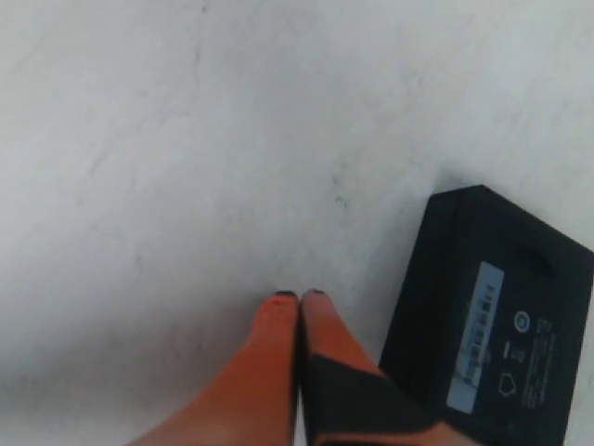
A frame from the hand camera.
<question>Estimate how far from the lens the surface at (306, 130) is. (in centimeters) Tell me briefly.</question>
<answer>About 14 cm from the camera.</answer>
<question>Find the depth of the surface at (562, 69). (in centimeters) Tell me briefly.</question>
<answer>Roughly 19 cm from the viewpoint.</answer>
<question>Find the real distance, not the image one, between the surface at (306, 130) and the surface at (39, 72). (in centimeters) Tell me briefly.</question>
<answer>About 7 cm, straight-line.</answer>
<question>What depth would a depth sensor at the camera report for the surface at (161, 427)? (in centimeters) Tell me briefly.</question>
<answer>About 6 cm from the camera.</answer>
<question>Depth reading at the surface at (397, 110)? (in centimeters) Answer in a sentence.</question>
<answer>Its depth is about 15 cm.</answer>
